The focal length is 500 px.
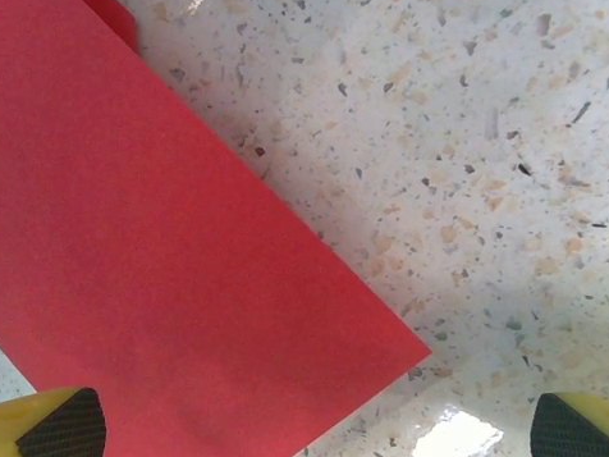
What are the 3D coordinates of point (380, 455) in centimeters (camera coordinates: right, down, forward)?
(1.7, 5.1, 11.2)

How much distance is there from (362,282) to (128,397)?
0.071m

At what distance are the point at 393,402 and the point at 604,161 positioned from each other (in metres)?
0.064

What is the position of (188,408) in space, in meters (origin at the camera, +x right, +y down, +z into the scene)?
(-0.029, 0.045, 0.124)

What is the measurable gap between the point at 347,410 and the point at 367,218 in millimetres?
44

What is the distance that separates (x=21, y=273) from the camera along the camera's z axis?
0.131 meters

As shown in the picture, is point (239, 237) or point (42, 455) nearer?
point (42, 455)

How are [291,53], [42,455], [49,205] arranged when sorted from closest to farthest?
1. [42,455]
2. [291,53]
3. [49,205]

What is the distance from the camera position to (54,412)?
0.257 ft

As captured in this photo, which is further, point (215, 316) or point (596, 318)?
point (215, 316)

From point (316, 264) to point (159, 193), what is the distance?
0.040m

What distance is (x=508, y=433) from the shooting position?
10.2 cm

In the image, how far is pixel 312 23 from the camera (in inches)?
3.92

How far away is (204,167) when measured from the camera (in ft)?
0.362

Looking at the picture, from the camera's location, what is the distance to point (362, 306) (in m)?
0.105

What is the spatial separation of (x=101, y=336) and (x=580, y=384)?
11.1cm

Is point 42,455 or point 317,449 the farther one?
point 317,449

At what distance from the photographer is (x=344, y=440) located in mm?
114

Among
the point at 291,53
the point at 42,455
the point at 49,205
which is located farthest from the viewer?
the point at 49,205

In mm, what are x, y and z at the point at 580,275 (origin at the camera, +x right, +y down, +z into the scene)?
(52, 9, 93)

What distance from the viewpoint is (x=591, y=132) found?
0.088m

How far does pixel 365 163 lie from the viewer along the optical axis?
3.99 inches
